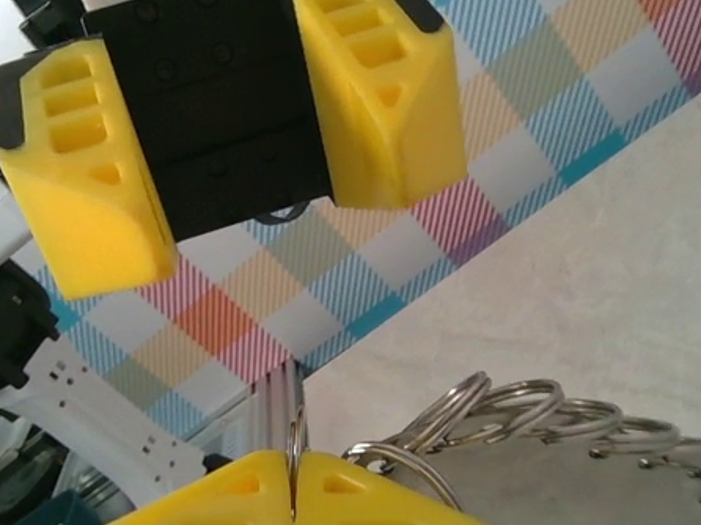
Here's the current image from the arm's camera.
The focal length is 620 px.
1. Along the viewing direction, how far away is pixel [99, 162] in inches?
4.3 inches
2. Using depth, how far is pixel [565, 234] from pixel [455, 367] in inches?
7.5 inches
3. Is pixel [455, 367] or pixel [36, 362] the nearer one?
pixel [36, 362]
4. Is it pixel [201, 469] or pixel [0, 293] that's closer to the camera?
pixel [0, 293]
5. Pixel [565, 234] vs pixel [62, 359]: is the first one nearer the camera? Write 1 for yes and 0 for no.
0
